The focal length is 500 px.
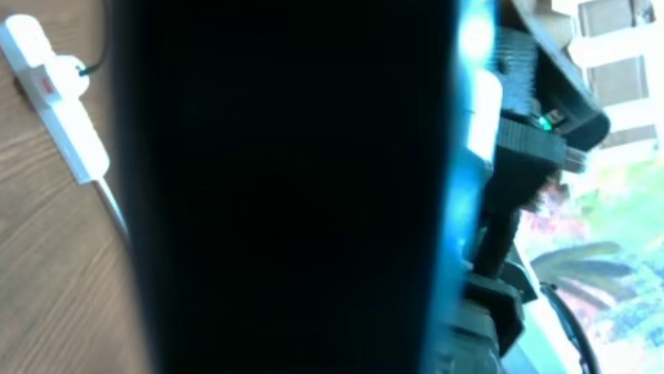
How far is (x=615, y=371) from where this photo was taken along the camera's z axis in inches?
48.53

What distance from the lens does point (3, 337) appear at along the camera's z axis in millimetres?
431

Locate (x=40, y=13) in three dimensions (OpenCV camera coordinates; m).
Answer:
(-0.381, -0.228, 0.622)

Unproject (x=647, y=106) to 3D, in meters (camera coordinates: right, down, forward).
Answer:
(0.581, -0.147, 0.972)

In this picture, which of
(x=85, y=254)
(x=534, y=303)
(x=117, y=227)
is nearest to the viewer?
(x=534, y=303)

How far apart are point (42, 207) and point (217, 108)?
1.822 feet

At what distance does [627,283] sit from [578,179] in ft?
0.957

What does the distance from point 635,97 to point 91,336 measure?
98.7 centimetres

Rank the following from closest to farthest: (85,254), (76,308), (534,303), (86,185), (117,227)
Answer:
1. (534,303)
2. (76,308)
3. (85,254)
4. (86,185)
5. (117,227)

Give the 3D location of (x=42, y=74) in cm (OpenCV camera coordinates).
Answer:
(-32.6, -12.6, 53.5)

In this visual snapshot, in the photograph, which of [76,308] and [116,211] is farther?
[116,211]

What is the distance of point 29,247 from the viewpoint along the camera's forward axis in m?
0.494

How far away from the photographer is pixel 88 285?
566mm

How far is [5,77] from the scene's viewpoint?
1.727ft

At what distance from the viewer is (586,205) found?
1058mm

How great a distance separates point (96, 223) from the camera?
2.006 ft

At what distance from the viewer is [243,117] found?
6.7cm

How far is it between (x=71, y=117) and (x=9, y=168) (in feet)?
0.362

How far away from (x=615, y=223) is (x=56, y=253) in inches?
41.10

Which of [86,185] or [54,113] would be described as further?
[86,185]

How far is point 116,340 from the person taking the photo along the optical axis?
1.919 feet

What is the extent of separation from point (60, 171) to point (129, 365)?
0.831ft
